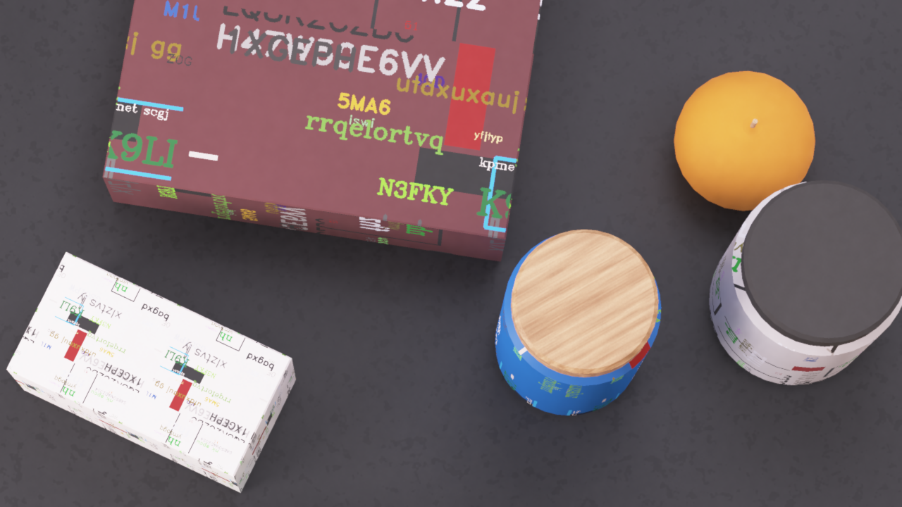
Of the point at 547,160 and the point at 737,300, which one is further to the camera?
the point at 547,160

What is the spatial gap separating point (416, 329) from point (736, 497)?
0.186 metres

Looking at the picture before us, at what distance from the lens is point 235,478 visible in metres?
1.412

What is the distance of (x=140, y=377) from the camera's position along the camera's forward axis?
1411 millimetres

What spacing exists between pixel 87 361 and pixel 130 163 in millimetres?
105

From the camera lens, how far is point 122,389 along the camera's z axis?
140.9 centimetres

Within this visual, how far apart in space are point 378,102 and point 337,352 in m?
0.134

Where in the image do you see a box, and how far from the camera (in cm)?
(153,372), 141.1 cm

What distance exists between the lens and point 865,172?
151.5 cm

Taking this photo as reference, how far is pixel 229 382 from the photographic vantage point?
1411mm

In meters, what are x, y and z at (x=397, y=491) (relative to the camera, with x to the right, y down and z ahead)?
(-0.028, 0.122, 1.477)

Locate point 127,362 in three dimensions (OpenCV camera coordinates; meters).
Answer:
(-0.158, 0.053, 1.412)

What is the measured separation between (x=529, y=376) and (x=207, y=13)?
9.77 inches

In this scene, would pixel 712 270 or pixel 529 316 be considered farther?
pixel 712 270

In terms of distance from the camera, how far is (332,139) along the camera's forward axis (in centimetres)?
144.8

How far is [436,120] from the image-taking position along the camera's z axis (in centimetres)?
145.1

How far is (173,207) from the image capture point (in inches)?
58.70
